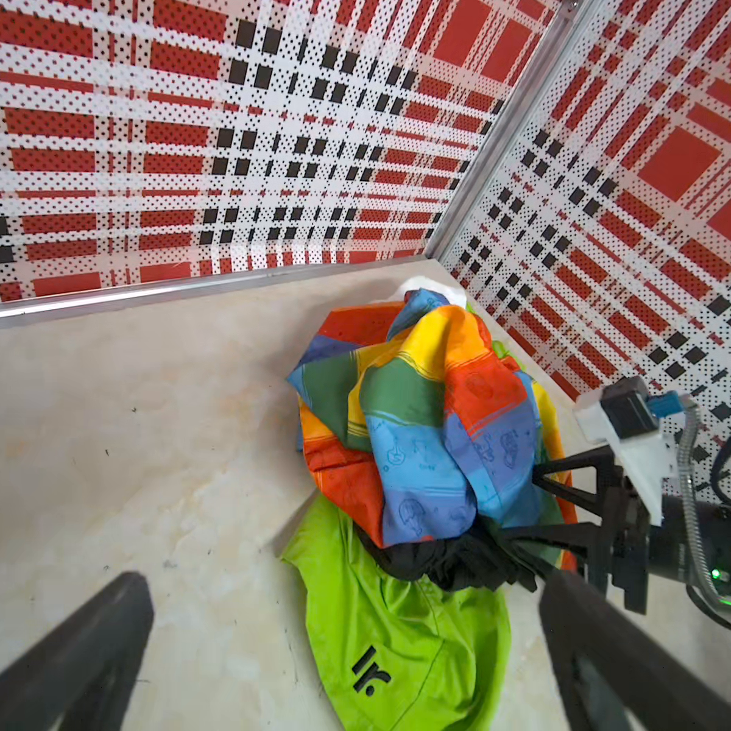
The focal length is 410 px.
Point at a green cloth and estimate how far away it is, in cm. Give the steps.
Location: (436, 635)
Opposite edges: (307, 596), (497, 702)
Size in pixels = sqrt((497 - 307)^2 + (702 - 596)^2) = 218 px
Real size ≈ 18.2 cm
Distance = focal length * real size / size in pixels = 410 * 18.2 / 218 = 34.2 cm
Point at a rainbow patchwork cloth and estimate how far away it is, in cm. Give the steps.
Location: (420, 415)
Opposite edges: (303, 437), (536, 397)
Size in pixels = sqrt((536 - 303)^2 + (437 - 397)^2) = 236 px
Real size ≈ 22.1 cm
Distance = focal length * real size / size in pixels = 410 * 22.1 / 236 = 38.4 cm
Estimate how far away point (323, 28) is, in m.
0.450
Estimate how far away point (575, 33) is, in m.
0.631
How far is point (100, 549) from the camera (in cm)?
32.6
